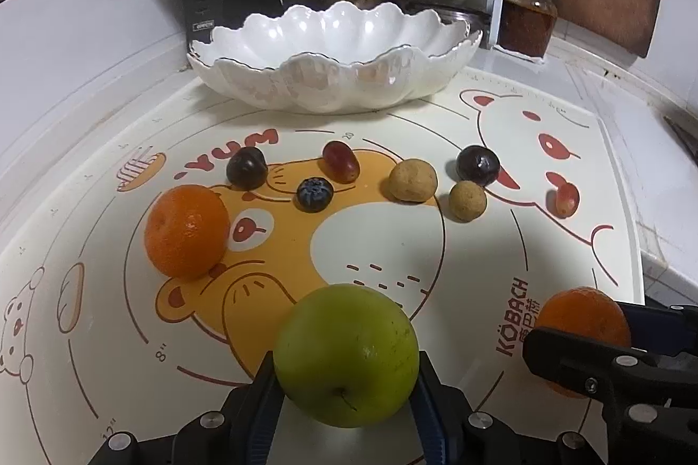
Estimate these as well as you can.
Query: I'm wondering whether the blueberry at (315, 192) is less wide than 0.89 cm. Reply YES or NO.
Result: NO.
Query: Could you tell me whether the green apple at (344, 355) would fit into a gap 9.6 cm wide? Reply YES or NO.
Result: YES.
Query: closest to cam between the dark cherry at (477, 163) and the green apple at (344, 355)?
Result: The green apple.
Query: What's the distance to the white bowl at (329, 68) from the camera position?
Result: 17.6 cm.
